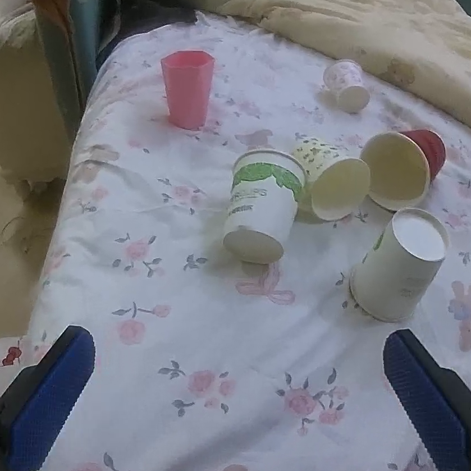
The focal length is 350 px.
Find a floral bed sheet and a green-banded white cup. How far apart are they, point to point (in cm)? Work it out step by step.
Floral bed sheet: at (214, 377), depth ≈ 22.6 cm
Green-banded white cup: at (261, 213), depth ≈ 27.2 cm
Gap across the image ≈ 12.2 cm
Depth gap = 27.2 - 22.6 = 4.6 cm
Distance = sqrt(gap across the image^2 + depth gap^2) = sqrt(12.2^2 + 4.6^2) = 13.0 cm
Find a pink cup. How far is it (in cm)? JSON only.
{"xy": [188, 87], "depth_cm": 40.1}
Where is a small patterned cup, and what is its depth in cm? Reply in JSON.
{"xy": [346, 85], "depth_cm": 47.6}
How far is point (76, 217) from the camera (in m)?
0.311
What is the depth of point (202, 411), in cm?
20.7
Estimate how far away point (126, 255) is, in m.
0.293
